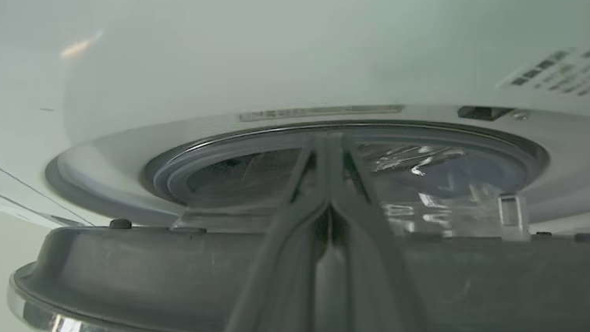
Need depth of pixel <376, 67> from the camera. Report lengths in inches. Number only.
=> 4.7
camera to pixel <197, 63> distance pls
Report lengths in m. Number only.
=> 0.120
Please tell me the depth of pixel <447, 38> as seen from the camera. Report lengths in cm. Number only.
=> 10.6
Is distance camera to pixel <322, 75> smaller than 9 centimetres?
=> No
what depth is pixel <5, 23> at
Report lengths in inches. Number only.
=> 4.2
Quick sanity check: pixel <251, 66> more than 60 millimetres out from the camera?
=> Yes
